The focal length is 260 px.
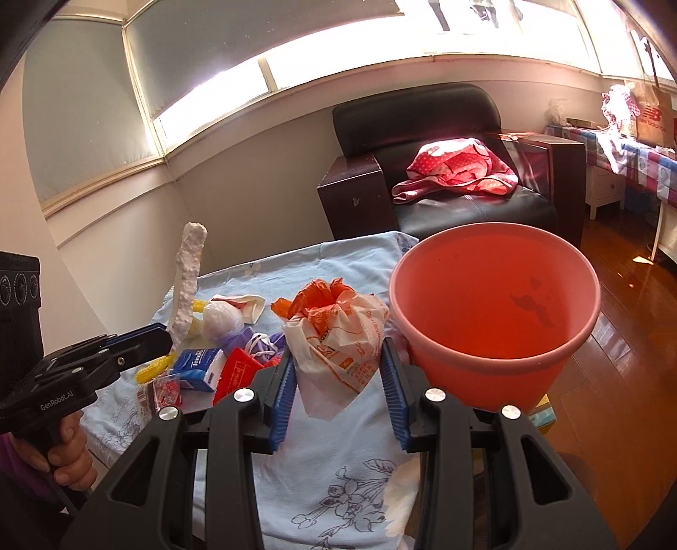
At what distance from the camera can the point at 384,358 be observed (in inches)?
4.18

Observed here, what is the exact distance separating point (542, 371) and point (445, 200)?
2.501ft

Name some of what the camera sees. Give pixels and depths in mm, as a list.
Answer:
- pink bucket [495, 313]: 334 mm
- black armchair [444, 169]: 843 mm

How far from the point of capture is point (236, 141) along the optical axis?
46.48 inches

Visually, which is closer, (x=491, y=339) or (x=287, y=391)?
(x=287, y=391)

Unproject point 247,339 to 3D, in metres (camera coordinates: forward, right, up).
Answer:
(0.289, -0.108, -0.071)

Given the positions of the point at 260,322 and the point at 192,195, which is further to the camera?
the point at 192,195

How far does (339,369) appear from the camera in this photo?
10.6cm

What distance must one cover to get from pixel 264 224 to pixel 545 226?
1.394m

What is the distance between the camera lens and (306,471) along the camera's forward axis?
0.517ft

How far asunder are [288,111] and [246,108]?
0.229m

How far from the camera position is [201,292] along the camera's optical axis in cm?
51.1

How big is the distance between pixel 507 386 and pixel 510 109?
65.37 inches

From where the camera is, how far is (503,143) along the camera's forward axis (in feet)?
2.568

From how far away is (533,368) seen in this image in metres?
0.133

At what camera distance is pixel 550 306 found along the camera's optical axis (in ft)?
0.837

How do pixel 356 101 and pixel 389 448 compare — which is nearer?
pixel 389 448

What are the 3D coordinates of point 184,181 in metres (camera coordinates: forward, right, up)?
(1.297, -0.941, 0.593)
